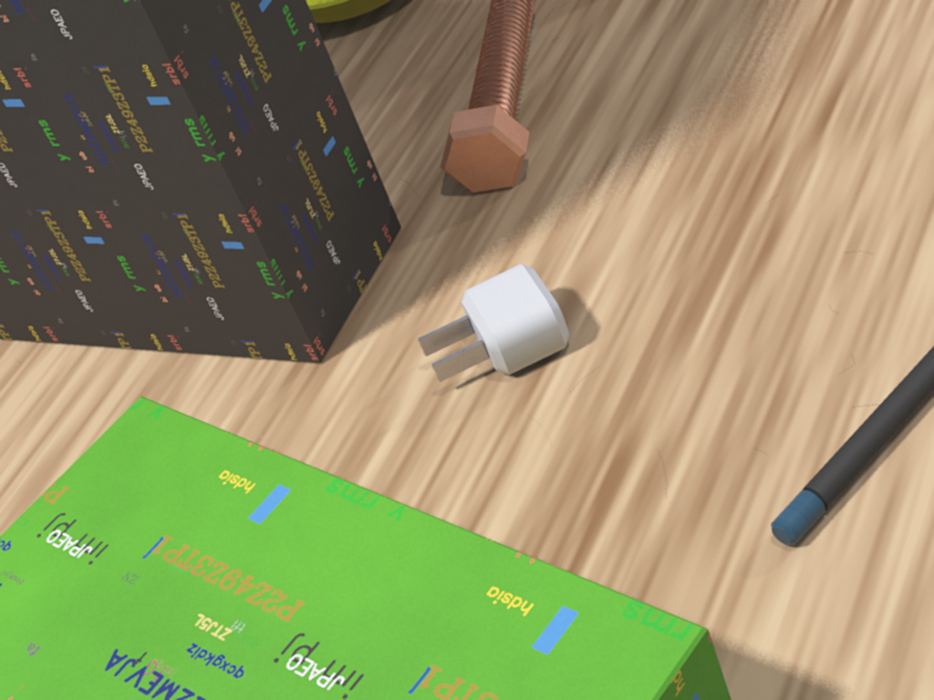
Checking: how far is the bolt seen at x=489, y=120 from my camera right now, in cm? 50.6 centimeters
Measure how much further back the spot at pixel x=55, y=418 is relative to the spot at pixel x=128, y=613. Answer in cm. 12.8 centimeters
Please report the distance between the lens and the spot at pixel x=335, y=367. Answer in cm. 48.1 centimeters
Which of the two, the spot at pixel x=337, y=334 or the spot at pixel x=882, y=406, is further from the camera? the spot at pixel x=337, y=334
